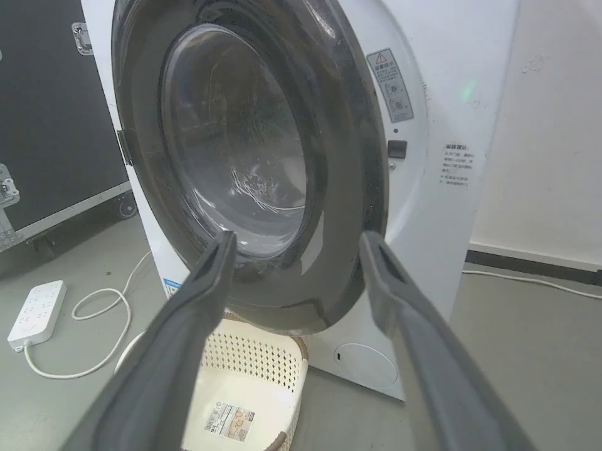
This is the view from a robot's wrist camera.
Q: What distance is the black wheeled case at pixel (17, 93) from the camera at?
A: Approximately 89.9 centimetres
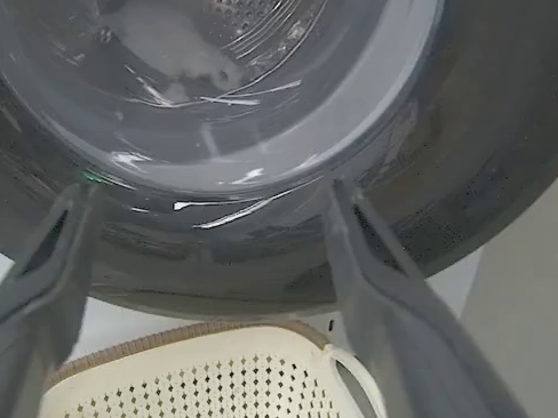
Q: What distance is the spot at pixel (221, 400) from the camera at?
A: Approximately 60.5 centimetres
